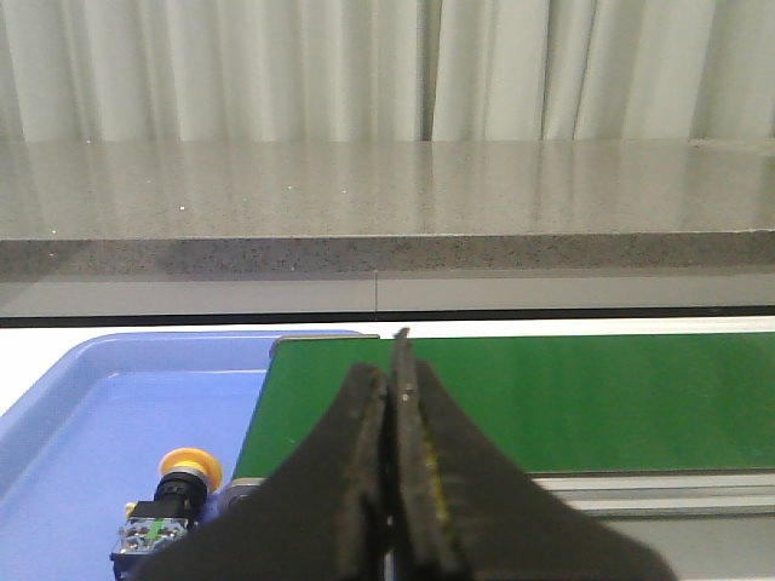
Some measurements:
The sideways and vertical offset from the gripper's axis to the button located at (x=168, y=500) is 12.1 centimetres to the left and 17.2 centimetres down.
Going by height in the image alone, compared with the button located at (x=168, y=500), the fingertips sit higher.
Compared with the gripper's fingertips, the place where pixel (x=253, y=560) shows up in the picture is lower.
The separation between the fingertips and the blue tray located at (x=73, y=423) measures 40.3 centimetres.
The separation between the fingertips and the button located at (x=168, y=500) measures 27.5 centimetres.
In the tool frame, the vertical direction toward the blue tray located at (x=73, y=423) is down.
